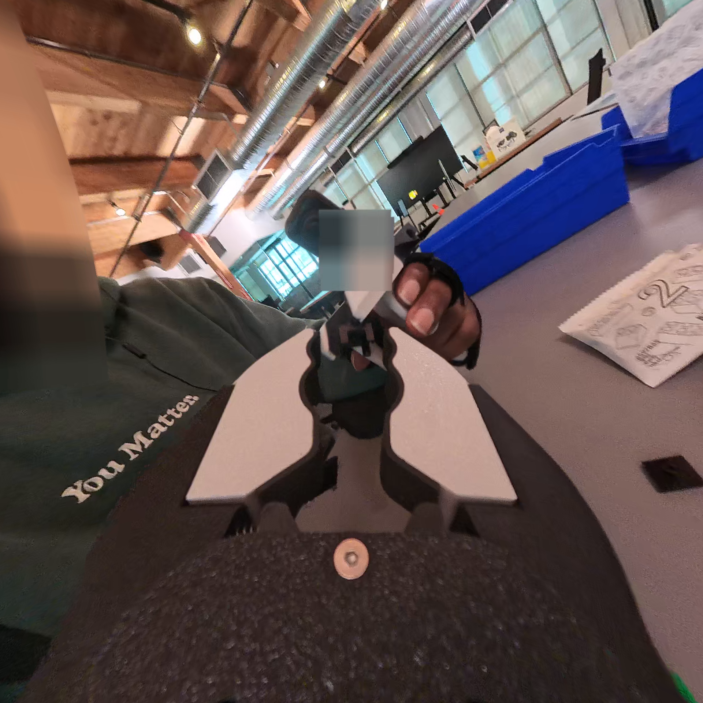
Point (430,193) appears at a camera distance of 193.6 in.
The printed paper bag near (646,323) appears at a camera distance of 8.0 in.
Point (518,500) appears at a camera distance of 2.4 in.
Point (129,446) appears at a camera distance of 9.9 in.
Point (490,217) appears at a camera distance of 17.4 in.
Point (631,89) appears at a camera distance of 18.8 in.
